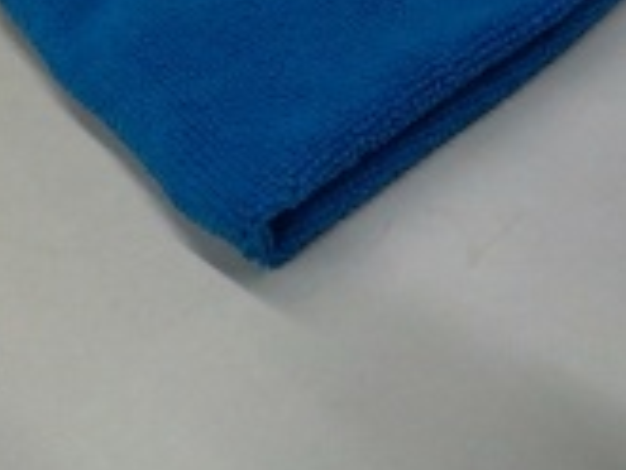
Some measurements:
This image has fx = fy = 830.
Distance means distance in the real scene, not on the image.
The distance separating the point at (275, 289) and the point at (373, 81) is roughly 4.7 cm.
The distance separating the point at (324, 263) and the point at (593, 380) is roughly 5.4 cm.
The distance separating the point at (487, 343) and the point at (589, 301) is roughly 2.0 cm.
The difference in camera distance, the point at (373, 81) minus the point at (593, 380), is 2.6 cm.
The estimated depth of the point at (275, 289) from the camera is 16.4 cm.
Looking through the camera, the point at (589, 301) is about 14.9 cm away.
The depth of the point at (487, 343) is 14.9 cm.
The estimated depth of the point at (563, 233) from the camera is 15.7 cm.
